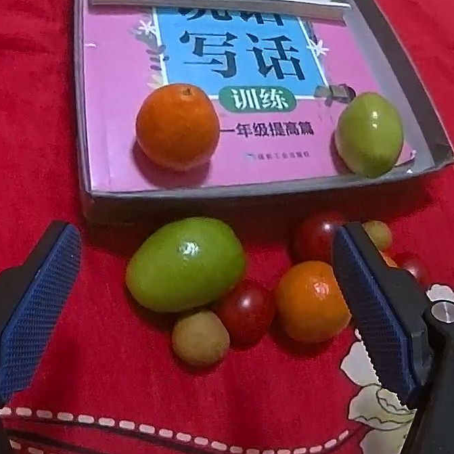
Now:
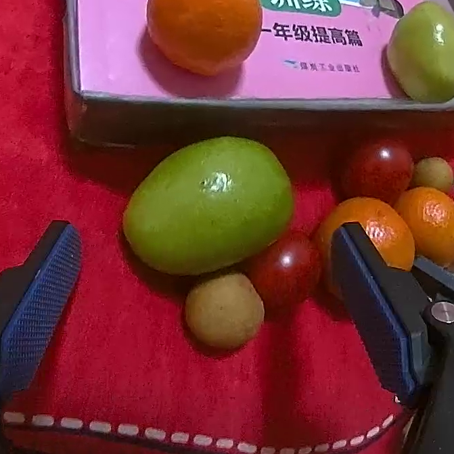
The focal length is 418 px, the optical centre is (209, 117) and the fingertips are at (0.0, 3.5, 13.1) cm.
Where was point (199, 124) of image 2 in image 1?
[176, 208]
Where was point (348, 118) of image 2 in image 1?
[297, 196]
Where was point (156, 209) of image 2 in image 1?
[147, 267]
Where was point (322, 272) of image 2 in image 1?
[276, 313]
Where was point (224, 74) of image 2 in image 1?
[195, 170]
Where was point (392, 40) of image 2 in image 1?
[338, 127]
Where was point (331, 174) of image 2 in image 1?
[286, 239]
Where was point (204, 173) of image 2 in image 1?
[179, 242]
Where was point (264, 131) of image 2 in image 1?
[225, 211]
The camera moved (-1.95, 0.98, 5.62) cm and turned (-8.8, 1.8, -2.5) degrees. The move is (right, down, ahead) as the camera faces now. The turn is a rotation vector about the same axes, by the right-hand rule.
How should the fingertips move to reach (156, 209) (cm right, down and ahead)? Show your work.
Same point in image 1: (147, 267)
Lens distortion: too large to triangulate
Estimated depth: about 11.4 cm
Right of the camera = (x - centre x) * depth / focal length = (156 - 209) * 11.4 / 418 = -1.4 cm
Down from the camera = (y - centre y) * depth / focal length = (209 - 117) * 11.4 / 418 = 2.5 cm
From the fingertips = (right, down, depth) - fingertips = (-1.4, 2.5, 11.4) - (0.0, 3.5, 13.1) = (-1.4, -1.0, -1.7) cm
Between the fingers? maybe
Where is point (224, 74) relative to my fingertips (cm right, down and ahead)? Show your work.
Same point in image 1: (195, 170)
Lens distortion: small
Corrected for the turn = (195, 170) rotated by (8.8, -1.8, 2.5) degrees = (181, 105)
Disparity in x = 181 - 224 = -43 px
Pixels from centre = 181 - 209 = -28 px
Depth = (focal length * move right - pixels from centre * move ahead) / disparity = (418 * (-1.95) - (-28) * 5.62) / (-43) = (-815.1 - (-157.36)) / (-43) = -657.74 / (-43) = 15.3 cm
Right of the camera = (x - centre x) * depth / focal length = (224 - 209) * 15.3 / 418 = 0.5 cm
Down from the camera = (y - centre y) * depth / focal length = (74 - 117) * 15.3 / 418 = -1.6 cm
From the fingertips = (right, down, depth) - fingertips = (0.5, -1.6, 15.3) - (0.0, 3.5, 13.1) = (0.5, -5.1, 2.2) cm
Between the fingers? no
